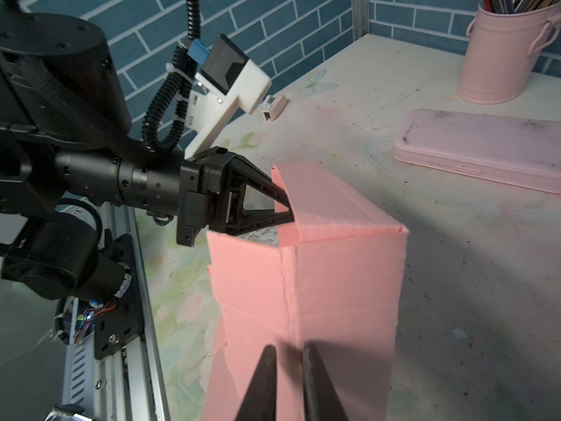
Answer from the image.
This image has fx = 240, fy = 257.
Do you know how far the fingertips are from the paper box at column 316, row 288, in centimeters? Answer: 3.1 centimeters
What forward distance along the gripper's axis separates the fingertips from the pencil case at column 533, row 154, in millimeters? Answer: 223 millimeters
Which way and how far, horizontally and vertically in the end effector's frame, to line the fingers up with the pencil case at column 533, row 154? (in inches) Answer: right by 11.8 inches, up by 1.0 inches
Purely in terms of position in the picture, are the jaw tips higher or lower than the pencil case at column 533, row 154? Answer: lower
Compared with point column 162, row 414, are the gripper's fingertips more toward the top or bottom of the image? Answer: top
